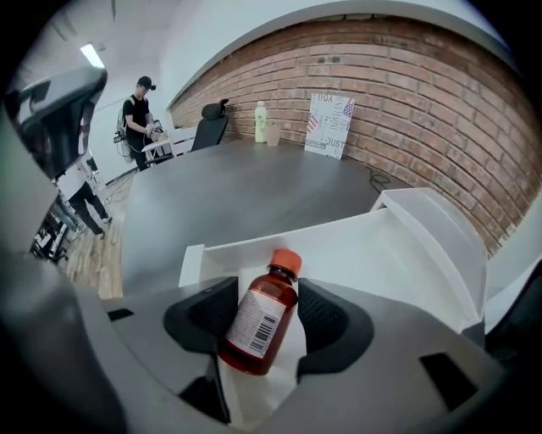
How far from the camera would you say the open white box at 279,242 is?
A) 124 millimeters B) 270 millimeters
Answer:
A
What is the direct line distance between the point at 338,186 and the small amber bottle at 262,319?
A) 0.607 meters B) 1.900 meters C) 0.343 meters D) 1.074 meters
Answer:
C
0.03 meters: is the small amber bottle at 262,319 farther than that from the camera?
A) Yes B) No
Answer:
A
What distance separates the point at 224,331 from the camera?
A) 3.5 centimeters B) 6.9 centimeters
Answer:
B
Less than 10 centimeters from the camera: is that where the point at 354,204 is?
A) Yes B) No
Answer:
B
